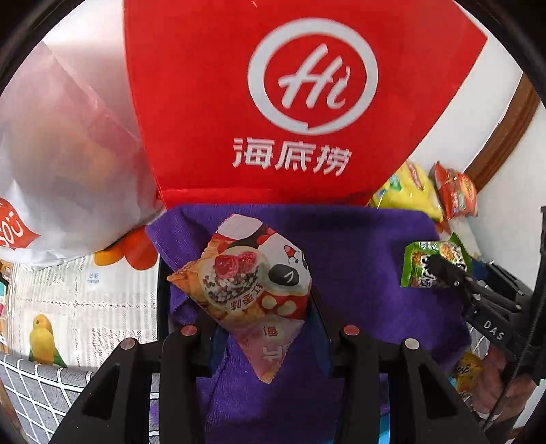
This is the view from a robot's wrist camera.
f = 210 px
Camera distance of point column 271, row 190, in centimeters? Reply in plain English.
In this image, the depth of point column 271, row 190 is roughly 18.3 cm.
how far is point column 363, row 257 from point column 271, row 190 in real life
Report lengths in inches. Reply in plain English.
The straight-line distance between point column 271, row 190 and point column 363, row 257 is 5.1 in.
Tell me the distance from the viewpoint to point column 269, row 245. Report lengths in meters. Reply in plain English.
The distance from the camera to point column 269, row 245 is 0.086 m.
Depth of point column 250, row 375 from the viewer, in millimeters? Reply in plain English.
Looking through the camera, point column 250, row 375 is about 142 mm away.
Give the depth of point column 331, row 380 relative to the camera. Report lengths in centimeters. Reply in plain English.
In camera coordinates, point column 331, row 380 has a depth of 14.9 cm.
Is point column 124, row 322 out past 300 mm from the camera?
No.
